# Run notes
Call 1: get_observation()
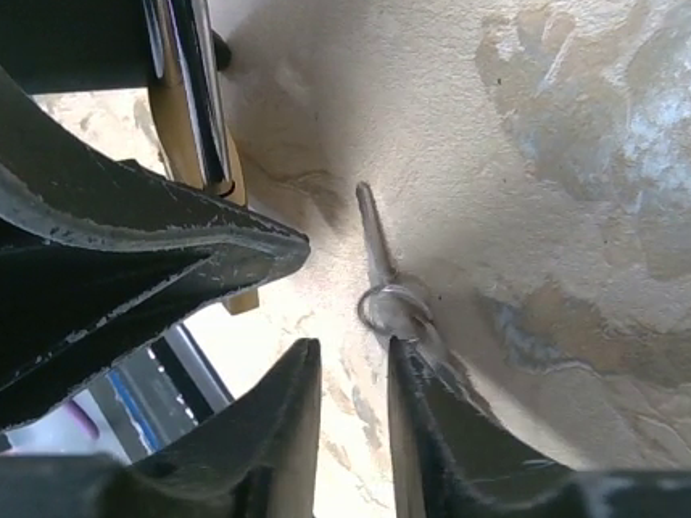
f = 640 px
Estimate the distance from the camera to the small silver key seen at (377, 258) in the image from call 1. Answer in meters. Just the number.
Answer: 0.163
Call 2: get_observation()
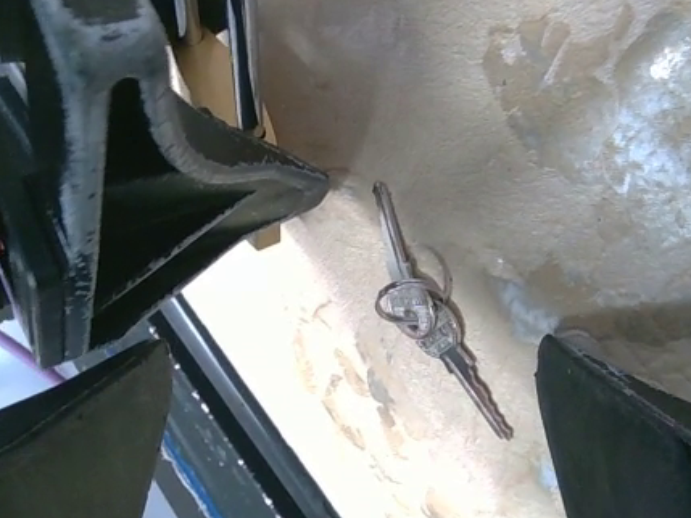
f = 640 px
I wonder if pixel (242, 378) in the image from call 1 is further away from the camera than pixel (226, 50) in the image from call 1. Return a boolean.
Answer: True
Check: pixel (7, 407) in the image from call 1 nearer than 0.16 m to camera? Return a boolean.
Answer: True
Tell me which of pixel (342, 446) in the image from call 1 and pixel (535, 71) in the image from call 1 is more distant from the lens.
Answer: pixel (342, 446) in the image from call 1
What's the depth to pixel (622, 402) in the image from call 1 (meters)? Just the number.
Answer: 0.123
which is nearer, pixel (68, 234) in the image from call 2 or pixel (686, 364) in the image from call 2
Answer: pixel (68, 234) in the image from call 2
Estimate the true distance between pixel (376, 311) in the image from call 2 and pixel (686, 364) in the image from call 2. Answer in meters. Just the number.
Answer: 0.090
